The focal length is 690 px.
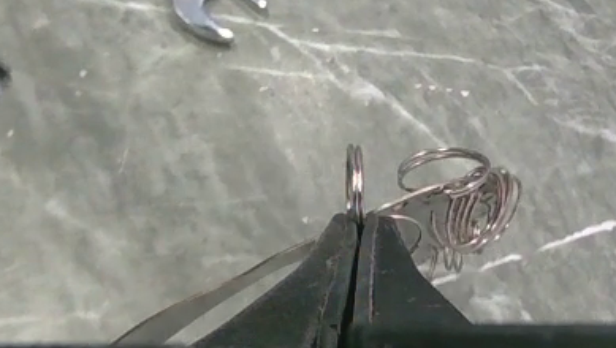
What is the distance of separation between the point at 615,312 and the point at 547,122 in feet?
0.389

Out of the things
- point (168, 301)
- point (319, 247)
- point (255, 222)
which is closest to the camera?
point (319, 247)

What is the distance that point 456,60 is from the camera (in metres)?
0.408

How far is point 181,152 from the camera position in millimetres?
352

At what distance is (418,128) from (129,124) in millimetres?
154

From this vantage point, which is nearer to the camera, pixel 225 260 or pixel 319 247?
pixel 319 247

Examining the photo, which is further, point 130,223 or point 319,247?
point 130,223

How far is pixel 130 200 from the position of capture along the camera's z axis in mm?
338

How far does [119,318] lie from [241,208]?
0.075 metres

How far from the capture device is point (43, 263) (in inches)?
12.62

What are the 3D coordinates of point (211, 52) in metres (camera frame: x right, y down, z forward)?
(-0.051, -0.065, 0.374)

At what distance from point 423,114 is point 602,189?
0.397 feet

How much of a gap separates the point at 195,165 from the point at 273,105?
0.053m

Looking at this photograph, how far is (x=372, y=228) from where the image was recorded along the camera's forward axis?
0.432 ft

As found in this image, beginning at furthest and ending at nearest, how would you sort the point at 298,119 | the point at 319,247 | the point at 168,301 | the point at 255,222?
the point at 298,119 → the point at 255,222 → the point at 168,301 → the point at 319,247

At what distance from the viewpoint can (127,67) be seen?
36.1 centimetres

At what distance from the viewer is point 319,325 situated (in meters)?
0.087

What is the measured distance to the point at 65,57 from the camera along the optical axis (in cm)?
35.5

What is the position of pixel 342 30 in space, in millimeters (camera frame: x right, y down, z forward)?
(21, -83, 397)

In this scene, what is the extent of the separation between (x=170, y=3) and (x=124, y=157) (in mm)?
91

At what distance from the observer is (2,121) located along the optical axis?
0.338m

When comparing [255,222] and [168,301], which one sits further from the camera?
[255,222]

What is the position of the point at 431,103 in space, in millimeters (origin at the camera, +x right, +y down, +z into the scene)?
(72, -41, 393)
